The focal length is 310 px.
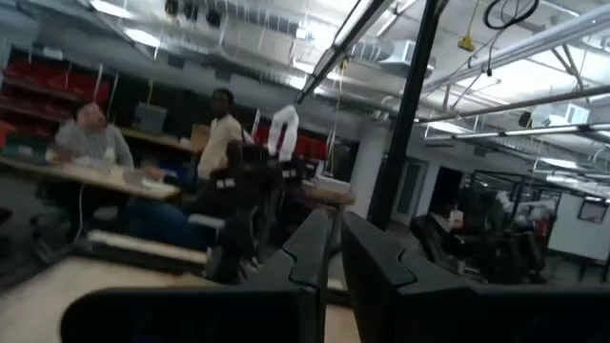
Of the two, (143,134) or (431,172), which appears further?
(431,172)

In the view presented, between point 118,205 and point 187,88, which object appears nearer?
point 118,205

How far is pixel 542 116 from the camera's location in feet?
15.762

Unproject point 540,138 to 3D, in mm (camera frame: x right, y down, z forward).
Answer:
(4150, -639, 5420)

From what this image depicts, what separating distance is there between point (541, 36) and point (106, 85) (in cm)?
549.5

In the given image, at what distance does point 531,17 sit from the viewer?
3.126 meters

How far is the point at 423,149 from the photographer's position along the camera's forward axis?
18.515ft

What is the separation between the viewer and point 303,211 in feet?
12.260

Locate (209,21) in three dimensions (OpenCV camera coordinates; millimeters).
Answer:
(-1300, -2035, 4070)

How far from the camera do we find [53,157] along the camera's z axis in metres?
2.107

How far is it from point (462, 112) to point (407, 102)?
16.507ft

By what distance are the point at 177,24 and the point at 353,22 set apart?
238.2cm

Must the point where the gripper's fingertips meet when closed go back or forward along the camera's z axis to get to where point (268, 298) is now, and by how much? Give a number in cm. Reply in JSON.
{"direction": "back", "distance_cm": 7.5}

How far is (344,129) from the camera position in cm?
545.7

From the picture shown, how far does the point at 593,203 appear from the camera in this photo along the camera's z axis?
482.4cm

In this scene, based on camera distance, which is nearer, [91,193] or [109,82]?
[91,193]

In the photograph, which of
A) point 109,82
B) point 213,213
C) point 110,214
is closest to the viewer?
point 213,213

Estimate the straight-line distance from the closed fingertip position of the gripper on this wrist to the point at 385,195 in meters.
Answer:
0.749

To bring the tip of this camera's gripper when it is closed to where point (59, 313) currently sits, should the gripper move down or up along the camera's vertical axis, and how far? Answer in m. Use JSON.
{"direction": "down", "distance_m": 0.218}

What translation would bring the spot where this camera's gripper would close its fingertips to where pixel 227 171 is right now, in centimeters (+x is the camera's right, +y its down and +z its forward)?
(-16.8, -2.6, 50.3)

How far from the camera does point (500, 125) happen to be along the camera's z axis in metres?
5.276

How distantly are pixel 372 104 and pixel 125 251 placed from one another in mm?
5036

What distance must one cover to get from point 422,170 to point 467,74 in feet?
6.661

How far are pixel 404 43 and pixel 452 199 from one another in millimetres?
3155

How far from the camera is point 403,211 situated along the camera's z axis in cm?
551.3

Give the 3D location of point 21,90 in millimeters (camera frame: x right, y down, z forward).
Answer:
(-3648, -1069, 3903)

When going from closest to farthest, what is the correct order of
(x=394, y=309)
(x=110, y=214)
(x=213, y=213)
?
(x=394, y=309)
(x=213, y=213)
(x=110, y=214)
